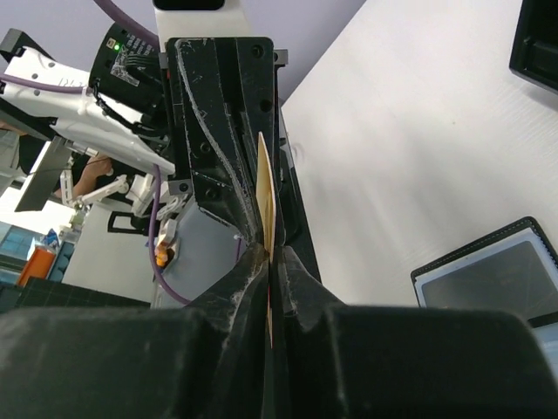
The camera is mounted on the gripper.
> Depth estimate for the point at (349, 164), please. Give it in centimeters. Reply in plain English.
Roughly 43.7cm from the viewpoint.
> Which is the far one, the point at (464, 159) or the point at (293, 209)? Reply in plain English.
The point at (293, 209), it's more distant.
> How far do you reckon the point at (306, 44) is from the point at (196, 115) (centimeters)? Reply in plain English.
Somewhere around 56.6cm.
> How far apart, point to point, are the point at (23, 230) and the point at (293, 209) (centimeters)? Reply in plain English.
Roughly 308.8cm in a straight line.
> I'm wondering how far the point at (407, 194) is from the point at (464, 159). Give it in centimeters. Reply in plain English.
It comes to 6.0cm.
> For this photo, is the point at (306, 44) or the point at (407, 194) closer to the camera? Reply in plain English.
The point at (407, 194).
> Give me the depth of the point at (196, 115). Give it in centimeters. Reply in plain English.
About 18.8cm from the camera.
